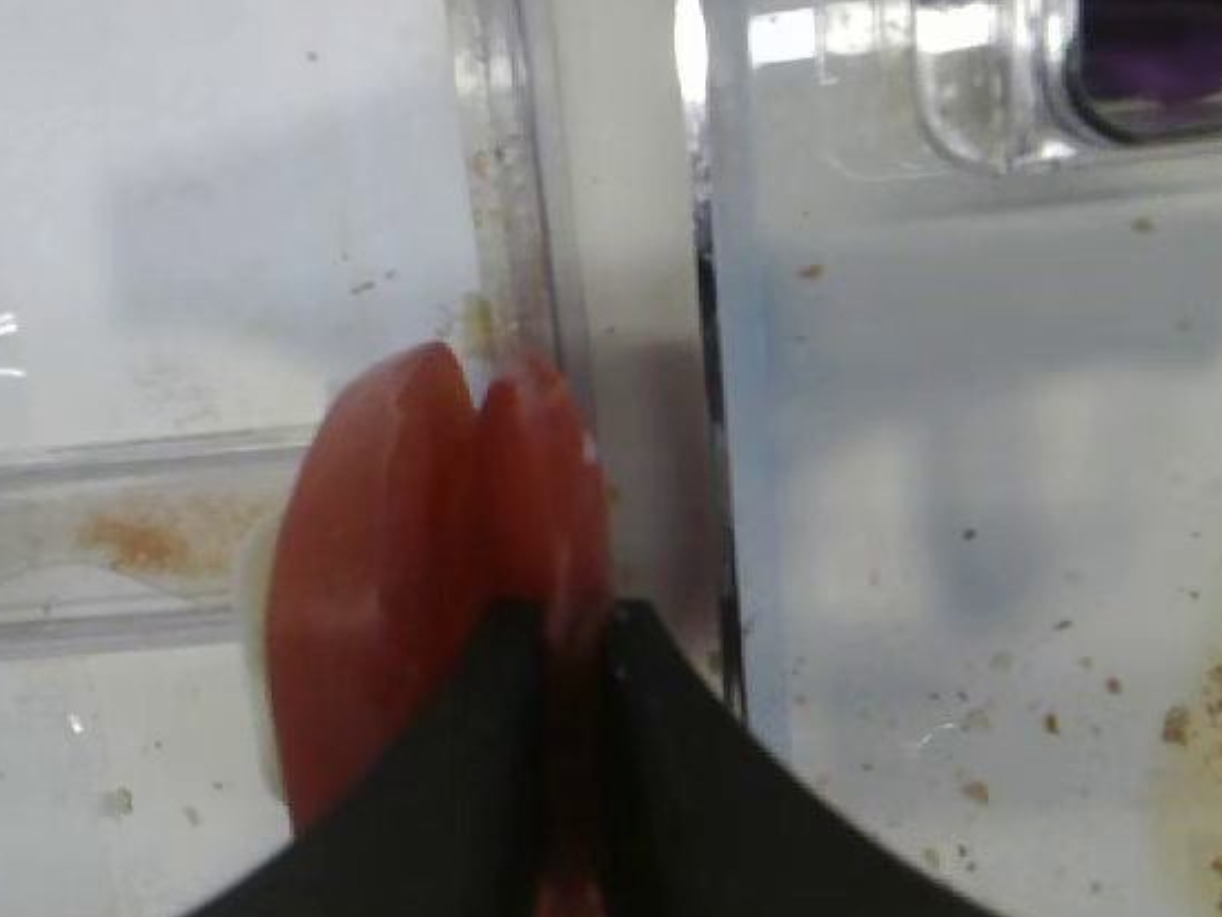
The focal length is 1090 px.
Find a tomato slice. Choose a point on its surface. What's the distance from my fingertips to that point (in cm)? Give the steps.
Where the fingertips would meet: pixel (572, 678), depth ≈ 12.1 cm
Tomato slice: pixel (379, 573), depth ≈ 11.4 cm
Forward = object depth - fingertip depth = 11.4 - 12.1 = -0.7 cm
Right of the fingertips ≈ -2.0 cm
Down from the fingertips ≈ -1.3 cm
Straight-line distance = sqrt(forward^2 + right^2 + down^2) = sqrt((-0.7)^2 + (-2.0)^2 + (-1.3)^2) = 2.5 cm
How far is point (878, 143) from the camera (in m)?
0.166
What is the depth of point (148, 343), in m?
0.184
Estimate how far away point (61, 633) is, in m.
0.197
